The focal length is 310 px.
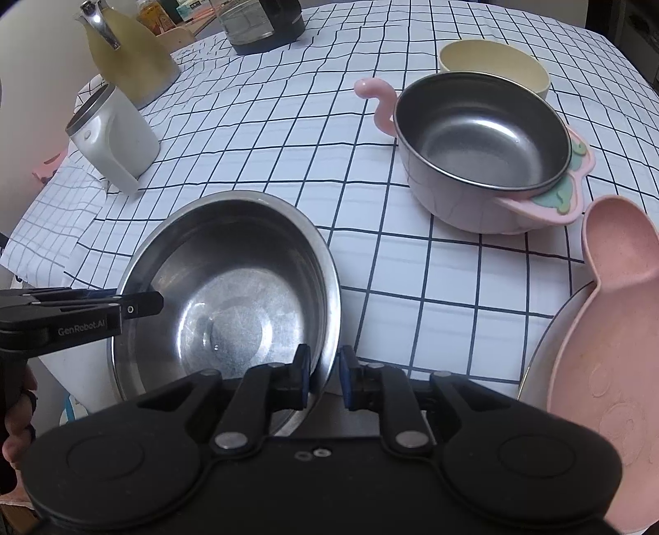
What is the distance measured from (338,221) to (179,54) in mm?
731

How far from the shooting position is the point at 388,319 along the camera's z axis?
20.6 centimetres

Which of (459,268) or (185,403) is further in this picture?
(459,268)

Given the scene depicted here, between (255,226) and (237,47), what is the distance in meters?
0.45

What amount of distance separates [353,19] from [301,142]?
341mm

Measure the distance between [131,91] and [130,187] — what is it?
320 mm

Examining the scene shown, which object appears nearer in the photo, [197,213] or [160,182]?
[197,213]

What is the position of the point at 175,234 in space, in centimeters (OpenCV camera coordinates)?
(-10.7, -3.4, 20.2)

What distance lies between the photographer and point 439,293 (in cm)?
20.3

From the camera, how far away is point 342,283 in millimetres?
225

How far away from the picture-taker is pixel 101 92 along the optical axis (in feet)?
0.88

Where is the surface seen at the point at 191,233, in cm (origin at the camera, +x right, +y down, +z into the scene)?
(-9.6, -3.4, 20.5)

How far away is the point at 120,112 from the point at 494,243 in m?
0.43

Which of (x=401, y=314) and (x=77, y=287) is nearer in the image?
(x=401, y=314)

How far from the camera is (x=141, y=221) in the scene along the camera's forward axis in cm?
32.3

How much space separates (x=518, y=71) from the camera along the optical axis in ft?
0.72

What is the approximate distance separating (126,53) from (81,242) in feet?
1.23

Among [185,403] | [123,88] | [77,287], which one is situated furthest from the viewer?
[123,88]

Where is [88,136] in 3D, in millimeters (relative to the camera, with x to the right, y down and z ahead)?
(-283, -174, 256)

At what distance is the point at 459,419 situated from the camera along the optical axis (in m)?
0.06

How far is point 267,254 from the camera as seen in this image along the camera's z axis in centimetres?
19.8

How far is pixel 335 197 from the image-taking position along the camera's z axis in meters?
0.26

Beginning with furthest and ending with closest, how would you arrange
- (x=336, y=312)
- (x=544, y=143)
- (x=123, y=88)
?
(x=123, y=88) → (x=544, y=143) → (x=336, y=312)
